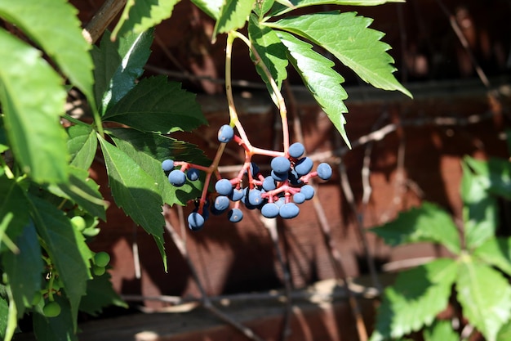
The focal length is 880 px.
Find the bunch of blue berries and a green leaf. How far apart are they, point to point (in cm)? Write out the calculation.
Bunch of blue berries: pixel (256, 185), depth ≈ 40.5 cm
Green leaf: pixel (348, 43), depth ≈ 39.2 cm
Offset across the image ≈ 7.6 cm
Depth offset = 40.5 - 39.2 = 1.3 cm
Total distance = √(offset across the image² + depth offset²) = √(7.6² + 1.3²) = 7.7 cm
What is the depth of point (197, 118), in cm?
43.2
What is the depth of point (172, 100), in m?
0.43
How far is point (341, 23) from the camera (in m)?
0.40
